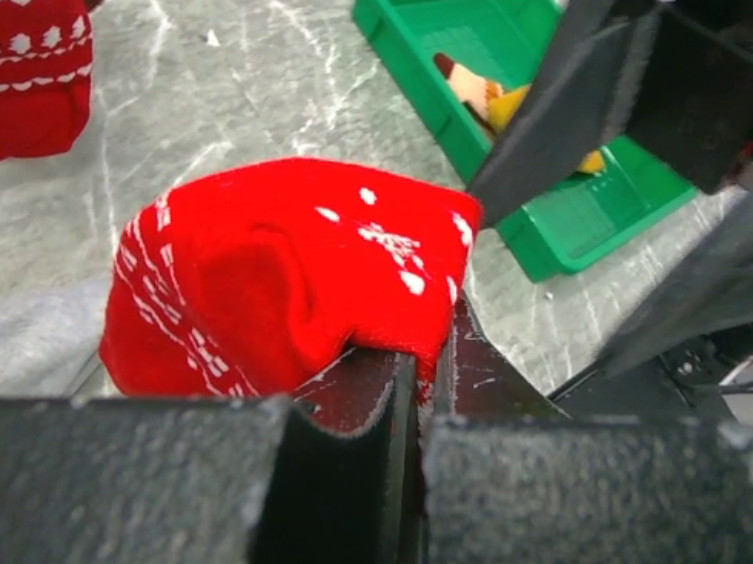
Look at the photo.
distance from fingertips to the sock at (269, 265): 5.0 centimetres.
